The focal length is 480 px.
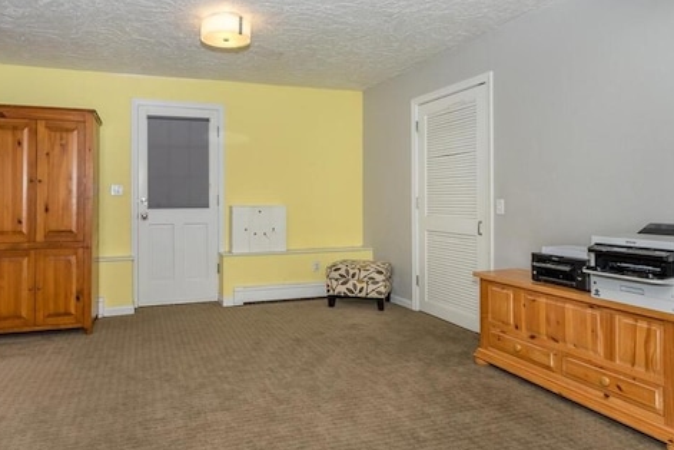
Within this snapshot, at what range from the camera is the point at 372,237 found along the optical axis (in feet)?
18.4

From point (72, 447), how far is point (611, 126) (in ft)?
10.8

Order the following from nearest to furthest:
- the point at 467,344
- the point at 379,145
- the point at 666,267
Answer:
the point at 666,267, the point at 467,344, the point at 379,145

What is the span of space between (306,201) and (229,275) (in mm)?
1273

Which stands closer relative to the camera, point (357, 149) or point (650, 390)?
point (650, 390)

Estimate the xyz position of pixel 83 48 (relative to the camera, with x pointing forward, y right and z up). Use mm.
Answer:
(3894, -2148, 1498)

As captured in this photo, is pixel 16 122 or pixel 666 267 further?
pixel 16 122

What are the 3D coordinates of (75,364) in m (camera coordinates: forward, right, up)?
(3.12, -1.75, -0.93)

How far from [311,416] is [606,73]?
8.48ft

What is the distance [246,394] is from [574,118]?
8.63 ft

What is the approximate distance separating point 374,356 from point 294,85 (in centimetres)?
326

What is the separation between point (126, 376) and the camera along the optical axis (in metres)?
2.93

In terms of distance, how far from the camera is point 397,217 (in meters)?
5.11

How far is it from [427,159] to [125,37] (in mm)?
2825

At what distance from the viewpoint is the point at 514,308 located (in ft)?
9.90

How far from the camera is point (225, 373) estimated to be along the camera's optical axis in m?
3.03

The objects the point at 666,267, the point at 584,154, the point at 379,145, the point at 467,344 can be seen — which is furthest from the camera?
the point at 379,145

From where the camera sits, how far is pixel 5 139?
355cm

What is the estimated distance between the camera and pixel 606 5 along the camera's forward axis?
9.70 feet

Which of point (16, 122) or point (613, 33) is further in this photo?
point (16, 122)

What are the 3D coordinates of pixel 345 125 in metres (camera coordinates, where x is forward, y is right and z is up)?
(5.74, 0.09, 1.19)

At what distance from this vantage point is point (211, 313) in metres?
4.65

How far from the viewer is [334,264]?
199 inches
